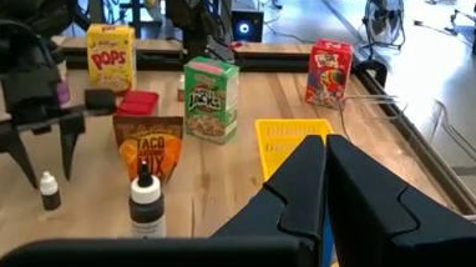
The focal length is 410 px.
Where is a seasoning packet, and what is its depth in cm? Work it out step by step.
Pixel: (148, 135)
Edges: (119, 149), (181, 149)
Apparent span = 181 − 119 = 62 px
Real span ≈ 7.3 cm
Distance = focal length × real span / apparent span = 410 × 7.3 / 62 = 48.3 cm
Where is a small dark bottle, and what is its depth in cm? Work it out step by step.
Pixel: (148, 220)
Edges: (130, 199), (162, 199)
Apparent span = 162 − 130 = 32 px
Real span ≈ 3.0 cm
Distance = focal length × real span / apparent span = 410 × 3.0 / 32 = 38.4 cm
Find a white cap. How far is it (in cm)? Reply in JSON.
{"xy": [49, 187], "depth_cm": 46.6}
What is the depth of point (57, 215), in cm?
47.3
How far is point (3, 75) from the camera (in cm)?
49.2
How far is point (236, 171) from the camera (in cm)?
58.2
